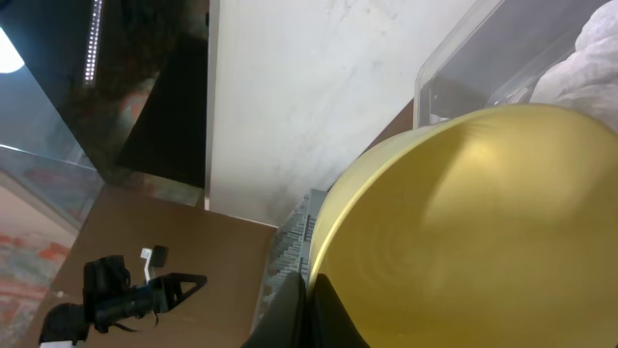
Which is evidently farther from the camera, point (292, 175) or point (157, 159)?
point (157, 159)

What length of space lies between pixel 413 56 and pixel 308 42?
0.172 m

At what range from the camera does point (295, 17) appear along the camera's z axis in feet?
1.553

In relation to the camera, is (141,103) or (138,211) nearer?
(141,103)

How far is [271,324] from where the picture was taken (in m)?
0.063

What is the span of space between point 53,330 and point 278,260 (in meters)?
0.557

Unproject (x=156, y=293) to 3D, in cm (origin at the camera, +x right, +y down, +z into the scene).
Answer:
(-28.7, 23.1, 59.8)

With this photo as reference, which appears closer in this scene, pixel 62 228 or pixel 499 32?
pixel 499 32

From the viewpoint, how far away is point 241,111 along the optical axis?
0.699m

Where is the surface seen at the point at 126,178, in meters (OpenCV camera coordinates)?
(-0.745, 0.021, 1.295)

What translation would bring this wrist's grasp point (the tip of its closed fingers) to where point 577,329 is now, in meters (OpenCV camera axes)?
(0.100, 0.022, 0.020)

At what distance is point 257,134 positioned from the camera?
76.8 centimetres

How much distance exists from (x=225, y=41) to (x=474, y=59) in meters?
0.392

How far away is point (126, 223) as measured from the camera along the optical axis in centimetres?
118.2

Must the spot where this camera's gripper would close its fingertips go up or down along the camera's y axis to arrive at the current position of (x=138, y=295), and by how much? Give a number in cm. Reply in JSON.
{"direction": "down", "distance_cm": 20.6}

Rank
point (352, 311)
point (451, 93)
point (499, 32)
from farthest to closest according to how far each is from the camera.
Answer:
point (451, 93)
point (499, 32)
point (352, 311)

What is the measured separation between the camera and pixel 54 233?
81.67 inches

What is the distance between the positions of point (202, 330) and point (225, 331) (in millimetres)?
79

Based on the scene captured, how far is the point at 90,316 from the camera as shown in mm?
590

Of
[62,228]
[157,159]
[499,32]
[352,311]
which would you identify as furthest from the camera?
[62,228]

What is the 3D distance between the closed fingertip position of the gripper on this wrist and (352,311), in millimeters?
46

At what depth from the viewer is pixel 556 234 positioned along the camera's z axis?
117 mm

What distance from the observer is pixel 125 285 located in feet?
2.077

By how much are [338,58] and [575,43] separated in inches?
12.99

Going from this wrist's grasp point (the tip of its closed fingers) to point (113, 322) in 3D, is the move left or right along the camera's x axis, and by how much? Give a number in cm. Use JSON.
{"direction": "left", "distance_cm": 37.7}

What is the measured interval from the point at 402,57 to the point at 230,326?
1.039 metres

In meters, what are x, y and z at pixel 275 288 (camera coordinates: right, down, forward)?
(-0.094, 0.354, 0.960)
